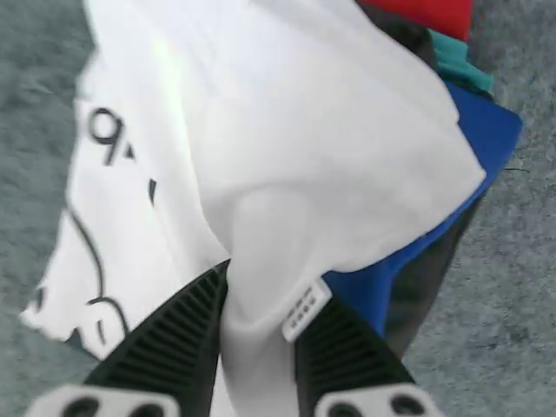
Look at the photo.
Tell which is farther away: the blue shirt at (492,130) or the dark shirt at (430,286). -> The dark shirt is more distant.
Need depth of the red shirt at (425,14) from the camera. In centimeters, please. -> That's 19.0 centimeters.
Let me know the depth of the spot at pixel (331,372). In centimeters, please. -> I'd estimate 8.6 centimeters.
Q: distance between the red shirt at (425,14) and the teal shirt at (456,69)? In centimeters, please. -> Around 3.2 centimeters.
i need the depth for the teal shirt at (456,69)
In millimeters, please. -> Close to 185 millimeters.
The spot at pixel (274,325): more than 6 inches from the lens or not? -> No.
